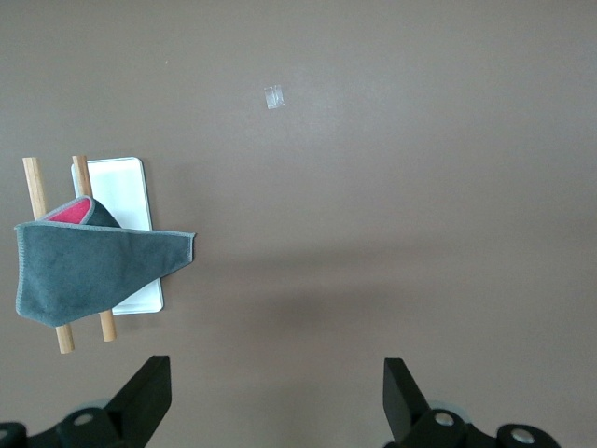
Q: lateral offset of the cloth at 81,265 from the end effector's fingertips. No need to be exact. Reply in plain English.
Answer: The lateral shift required before the jaws line up with the cloth at 81,265 is 26 cm to the left.
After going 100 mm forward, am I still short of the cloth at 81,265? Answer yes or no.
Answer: yes
